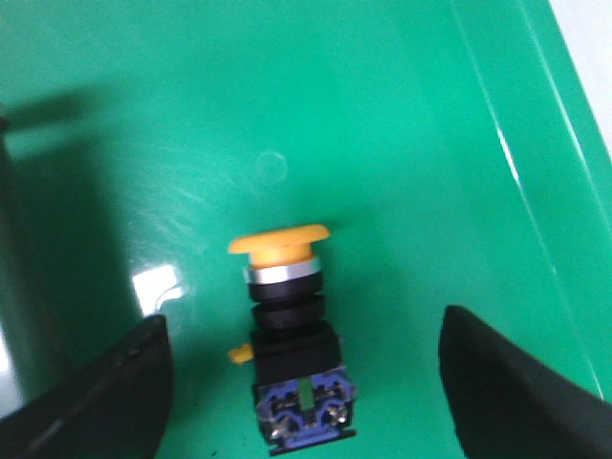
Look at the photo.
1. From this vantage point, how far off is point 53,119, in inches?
Approximately 7.5 inches.
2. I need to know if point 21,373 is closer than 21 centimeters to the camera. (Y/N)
Y
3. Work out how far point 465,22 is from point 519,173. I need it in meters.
About 0.076 meters, straight-line.
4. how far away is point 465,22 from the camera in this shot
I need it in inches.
8.9 inches, roughly.
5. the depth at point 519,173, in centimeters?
That's 22.1 centimeters.
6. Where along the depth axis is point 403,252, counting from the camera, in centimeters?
Close to 21.1 centimeters.
